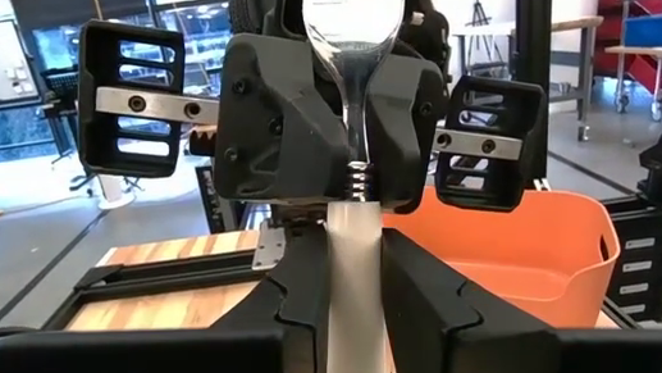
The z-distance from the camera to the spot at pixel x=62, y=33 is 12.8 feet.
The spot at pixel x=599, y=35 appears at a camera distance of 12.6 feet.
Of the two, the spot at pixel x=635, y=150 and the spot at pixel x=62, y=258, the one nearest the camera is the spot at pixel x=62, y=258.
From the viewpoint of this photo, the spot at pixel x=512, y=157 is 0.6 feet away.
